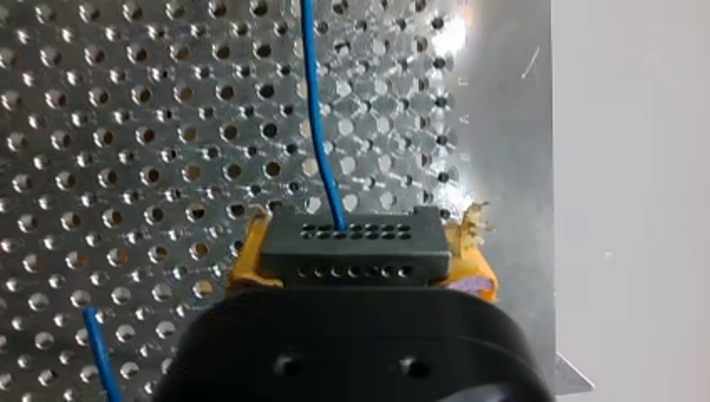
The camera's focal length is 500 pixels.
(1) how far is the rigid connector @ 349,243 from the point at 20,233 in real life
Solution: 209 mm.
(2) Is the gap between the camera and the point at 24,154 smaller than 300 mm?
Solution: Yes.
(3) From where this photo was taken, how far away is the point at 650,213?
Solution: 295 mm.
(4) Which is nearer to us in this shot, the rigid connector @ 349,243 or the point at 216,69?
Solution: The rigid connector @ 349,243.
(5) What is the distance between the camera and the point at 464,158?
Solution: 270 mm.
